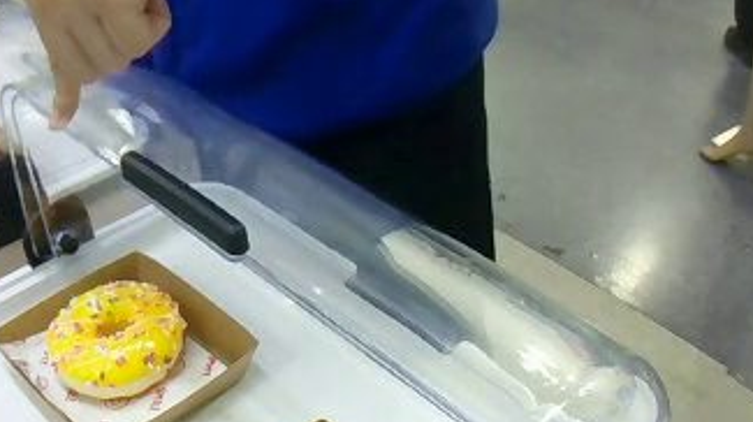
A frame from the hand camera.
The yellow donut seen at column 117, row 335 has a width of 0.090 m.
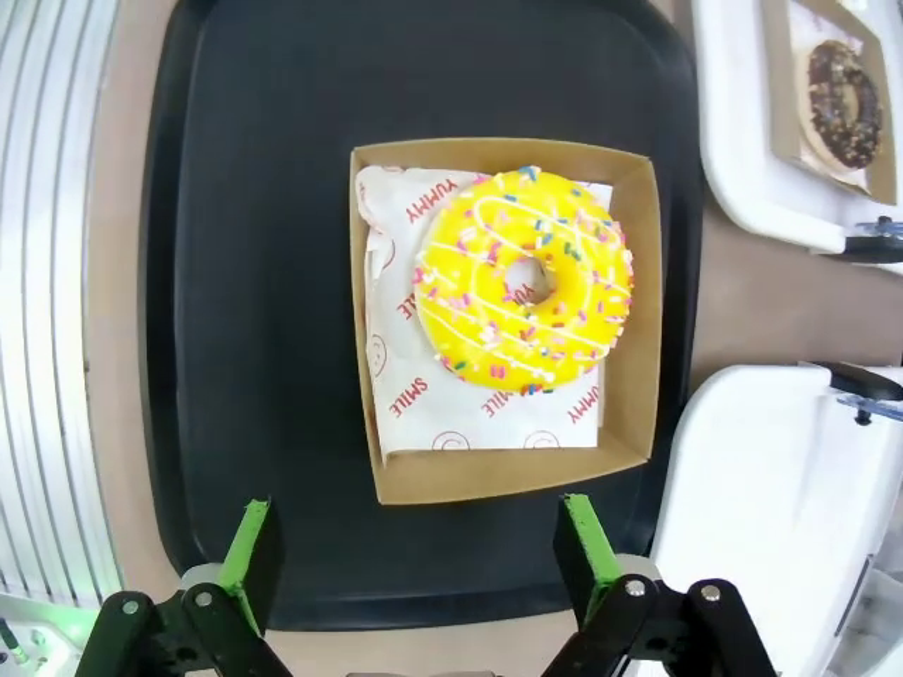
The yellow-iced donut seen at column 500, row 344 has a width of 0.093 m.
